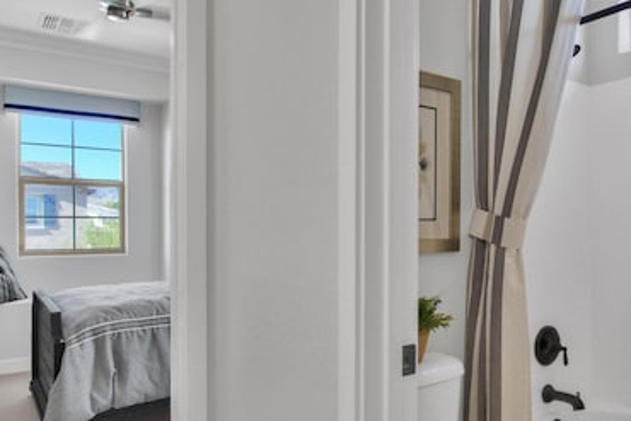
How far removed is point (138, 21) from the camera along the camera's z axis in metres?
4.03

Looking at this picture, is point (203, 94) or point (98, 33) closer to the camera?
point (203, 94)

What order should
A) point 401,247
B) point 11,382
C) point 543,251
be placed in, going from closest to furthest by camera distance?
point 401,247, point 543,251, point 11,382

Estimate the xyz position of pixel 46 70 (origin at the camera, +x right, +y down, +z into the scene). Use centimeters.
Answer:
(-209, -110, 463)

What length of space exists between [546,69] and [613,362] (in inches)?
60.5

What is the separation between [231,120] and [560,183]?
1.70m

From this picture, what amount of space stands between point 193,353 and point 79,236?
4.22 metres

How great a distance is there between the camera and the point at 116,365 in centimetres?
291

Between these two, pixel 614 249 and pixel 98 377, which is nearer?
pixel 614 249

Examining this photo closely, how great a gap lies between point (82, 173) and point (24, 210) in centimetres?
56

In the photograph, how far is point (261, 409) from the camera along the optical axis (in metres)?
1.09

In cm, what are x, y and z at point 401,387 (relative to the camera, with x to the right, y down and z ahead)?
(13, 26, 79)

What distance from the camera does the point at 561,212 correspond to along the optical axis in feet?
7.69

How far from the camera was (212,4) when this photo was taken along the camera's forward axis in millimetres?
1321

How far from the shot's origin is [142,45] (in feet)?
15.1

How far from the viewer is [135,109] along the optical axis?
5208mm

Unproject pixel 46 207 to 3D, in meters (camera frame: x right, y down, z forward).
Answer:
(-2.27, -0.02, 4.98)

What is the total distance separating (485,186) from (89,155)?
4.31 metres

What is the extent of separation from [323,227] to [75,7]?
143 inches

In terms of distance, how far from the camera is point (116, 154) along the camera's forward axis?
17.3 ft

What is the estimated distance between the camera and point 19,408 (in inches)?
146

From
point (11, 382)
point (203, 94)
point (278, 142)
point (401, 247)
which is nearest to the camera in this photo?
point (401, 247)

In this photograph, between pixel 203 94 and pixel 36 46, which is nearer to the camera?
pixel 203 94
